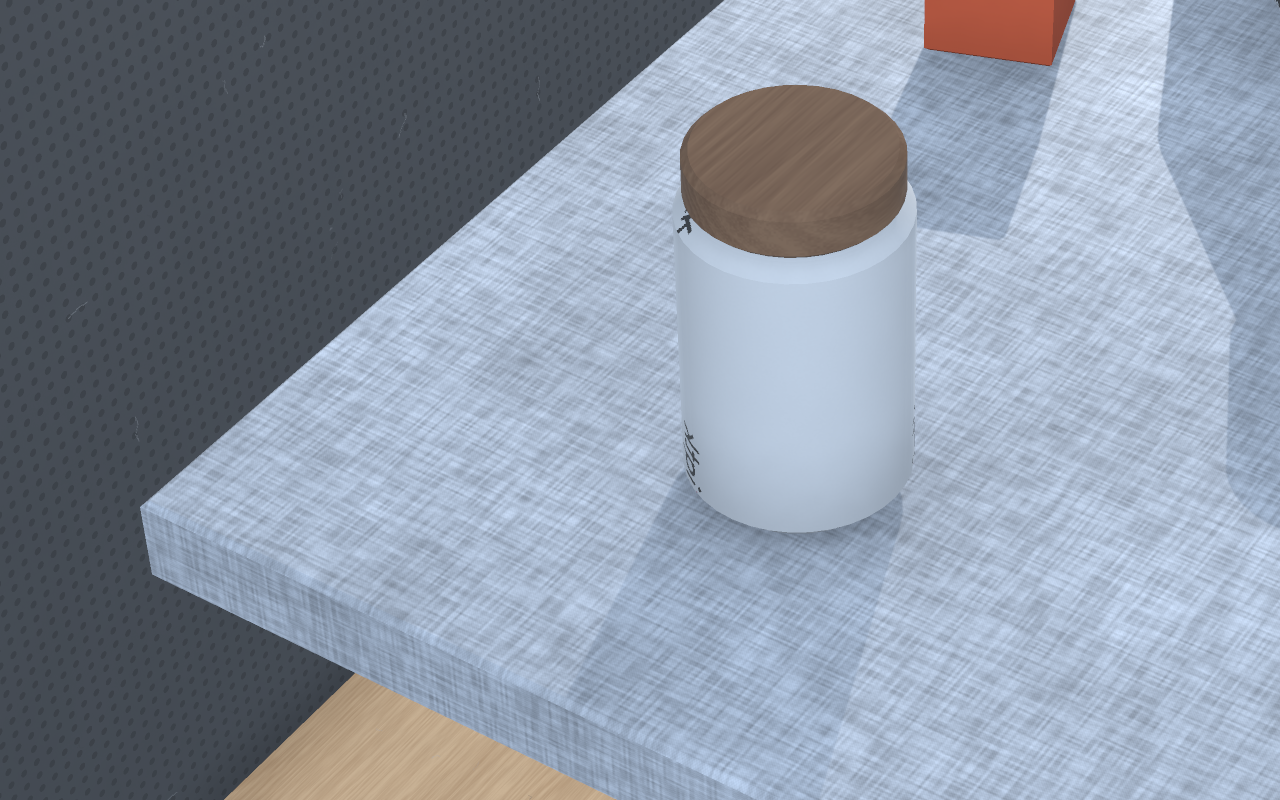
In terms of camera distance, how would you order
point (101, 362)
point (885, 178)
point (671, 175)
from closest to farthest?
point (885, 178) → point (671, 175) → point (101, 362)

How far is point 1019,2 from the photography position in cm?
112.6

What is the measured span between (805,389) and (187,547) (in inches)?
7.34

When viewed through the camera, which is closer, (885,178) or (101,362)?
(885,178)

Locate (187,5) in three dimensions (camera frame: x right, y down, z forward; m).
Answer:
(-0.195, -0.170, 1.534)

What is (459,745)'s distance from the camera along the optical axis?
1811 millimetres

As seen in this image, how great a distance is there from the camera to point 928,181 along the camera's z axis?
109.7 cm

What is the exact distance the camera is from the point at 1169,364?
40.38 inches

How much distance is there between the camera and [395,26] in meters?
1.67

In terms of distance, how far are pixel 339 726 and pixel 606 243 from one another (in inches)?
31.06

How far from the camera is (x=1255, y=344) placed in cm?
103.1

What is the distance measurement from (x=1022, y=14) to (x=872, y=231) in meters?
0.24

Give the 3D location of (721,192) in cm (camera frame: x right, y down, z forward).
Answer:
(2.1, -5.3, 91.1)

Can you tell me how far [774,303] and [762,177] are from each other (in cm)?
3.3

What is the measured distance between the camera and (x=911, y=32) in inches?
45.58

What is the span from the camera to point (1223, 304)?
3.429 feet

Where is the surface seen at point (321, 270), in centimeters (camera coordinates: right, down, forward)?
(-15.2, -6.2, 169.4)

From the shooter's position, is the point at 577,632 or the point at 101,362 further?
the point at 101,362

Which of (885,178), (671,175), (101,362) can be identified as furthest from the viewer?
(101,362)

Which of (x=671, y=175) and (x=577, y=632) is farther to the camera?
(x=671, y=175)

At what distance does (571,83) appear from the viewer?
1.83 meters

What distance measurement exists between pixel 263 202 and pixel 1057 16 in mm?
587

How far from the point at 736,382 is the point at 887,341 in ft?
0.14
